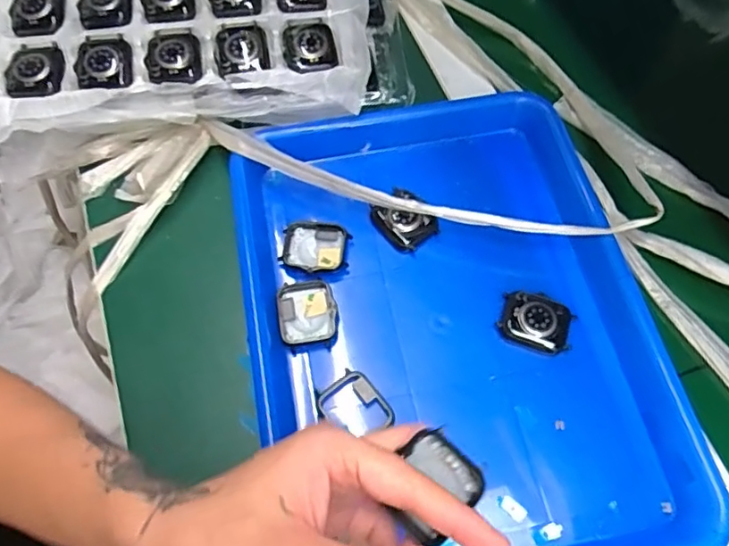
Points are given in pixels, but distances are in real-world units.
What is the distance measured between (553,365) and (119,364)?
289mm

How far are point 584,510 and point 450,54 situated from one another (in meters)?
0.364

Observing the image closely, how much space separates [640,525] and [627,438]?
4.9 cm

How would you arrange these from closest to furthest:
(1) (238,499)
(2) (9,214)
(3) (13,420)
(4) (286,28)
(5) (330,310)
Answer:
(1) (238,499)
(3) (13,420)
(5) (330,310)
(4) (286,28)
(2) (9,214)

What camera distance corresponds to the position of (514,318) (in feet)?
1.259

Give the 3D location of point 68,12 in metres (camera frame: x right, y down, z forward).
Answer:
(-0.217, -0.191, 0.420)

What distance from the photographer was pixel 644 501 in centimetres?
33.6

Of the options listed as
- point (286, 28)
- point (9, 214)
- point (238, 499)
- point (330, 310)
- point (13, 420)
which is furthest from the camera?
point (9, 214)

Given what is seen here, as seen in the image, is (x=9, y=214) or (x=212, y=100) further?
(x=9, y=214)

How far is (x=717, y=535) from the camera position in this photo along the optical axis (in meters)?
0.311

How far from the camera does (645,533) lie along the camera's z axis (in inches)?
12.83

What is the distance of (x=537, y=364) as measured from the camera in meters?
0.377

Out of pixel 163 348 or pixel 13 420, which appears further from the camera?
pixel 163 348

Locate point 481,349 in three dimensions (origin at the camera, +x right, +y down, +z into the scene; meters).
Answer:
(0.077, 0.050, 0.379)

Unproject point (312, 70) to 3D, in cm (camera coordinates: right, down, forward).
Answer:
(-3.8, -14.7, 41.6)

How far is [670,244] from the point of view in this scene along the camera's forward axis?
1.318 feet

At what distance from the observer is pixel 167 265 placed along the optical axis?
1.393ft

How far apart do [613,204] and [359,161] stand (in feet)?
0.643

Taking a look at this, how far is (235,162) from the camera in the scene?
417 millimetres

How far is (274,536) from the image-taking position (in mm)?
219

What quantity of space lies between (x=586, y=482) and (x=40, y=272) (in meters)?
1.108

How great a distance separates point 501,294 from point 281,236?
16.0cm

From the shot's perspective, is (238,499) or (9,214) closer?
(238,499)
